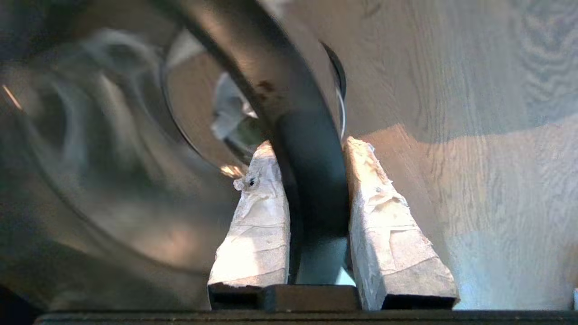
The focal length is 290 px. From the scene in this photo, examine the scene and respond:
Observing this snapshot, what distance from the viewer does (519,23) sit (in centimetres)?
59.2

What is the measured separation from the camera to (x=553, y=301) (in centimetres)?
84.3

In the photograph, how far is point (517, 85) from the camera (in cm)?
63.6

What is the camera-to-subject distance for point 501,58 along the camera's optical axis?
620 millimetres

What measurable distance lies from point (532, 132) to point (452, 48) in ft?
0.909

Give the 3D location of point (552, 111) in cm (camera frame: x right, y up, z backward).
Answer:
(58.5, 11.8, -64.8)

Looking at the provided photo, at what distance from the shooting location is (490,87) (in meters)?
0.645

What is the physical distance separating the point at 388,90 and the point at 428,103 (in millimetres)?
97

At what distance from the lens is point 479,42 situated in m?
0.615

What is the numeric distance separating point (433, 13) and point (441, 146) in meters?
0.300

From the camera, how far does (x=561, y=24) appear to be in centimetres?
58.3

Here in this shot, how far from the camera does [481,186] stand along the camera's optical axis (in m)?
0.738

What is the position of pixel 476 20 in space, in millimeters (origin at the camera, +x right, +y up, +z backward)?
(385, 300, -601)

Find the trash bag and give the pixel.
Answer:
(227,113)

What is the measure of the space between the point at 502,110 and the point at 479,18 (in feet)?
0.693

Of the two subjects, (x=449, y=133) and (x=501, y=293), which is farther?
(x=501, y=293)
